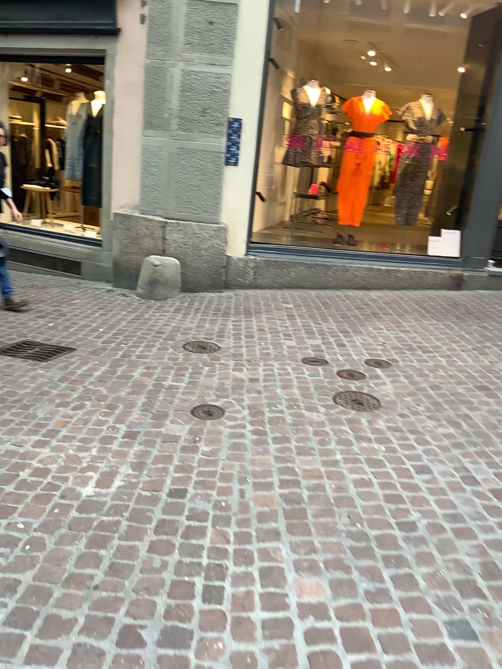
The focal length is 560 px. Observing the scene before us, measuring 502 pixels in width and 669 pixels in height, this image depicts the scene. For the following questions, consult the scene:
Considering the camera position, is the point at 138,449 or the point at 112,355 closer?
the point at 138,449

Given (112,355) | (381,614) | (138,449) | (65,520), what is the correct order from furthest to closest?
1. (112,355)
2. (138,449)
3. (65,520)
4. (381,614)

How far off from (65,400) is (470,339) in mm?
3234

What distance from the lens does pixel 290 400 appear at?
3.44 meters

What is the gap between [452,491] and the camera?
2500 mm

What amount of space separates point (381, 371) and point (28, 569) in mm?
2698

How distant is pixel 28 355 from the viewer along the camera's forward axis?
13.2ft

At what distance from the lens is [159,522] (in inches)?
86.3

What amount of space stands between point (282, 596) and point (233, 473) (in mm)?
785

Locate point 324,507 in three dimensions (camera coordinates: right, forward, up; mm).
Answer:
(312, 2346, -758)

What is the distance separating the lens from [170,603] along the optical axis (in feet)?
5.88

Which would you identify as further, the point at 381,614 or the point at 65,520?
the point at 65,520

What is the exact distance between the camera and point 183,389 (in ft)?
11.6

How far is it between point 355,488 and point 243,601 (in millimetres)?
852

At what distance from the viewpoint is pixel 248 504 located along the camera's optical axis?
2342 millimetres

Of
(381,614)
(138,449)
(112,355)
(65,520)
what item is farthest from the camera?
(112,355)

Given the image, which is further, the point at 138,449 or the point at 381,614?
the point at 138,449

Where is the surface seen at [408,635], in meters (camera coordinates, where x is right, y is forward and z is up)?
(0.49, 1.72, -0.95)

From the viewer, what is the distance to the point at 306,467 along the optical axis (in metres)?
2.66

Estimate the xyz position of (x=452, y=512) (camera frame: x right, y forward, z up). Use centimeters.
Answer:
(85, 235, -78)

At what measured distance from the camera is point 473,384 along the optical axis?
3756 mm

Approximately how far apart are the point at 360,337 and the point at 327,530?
262cm

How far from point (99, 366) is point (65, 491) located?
5.16 feet
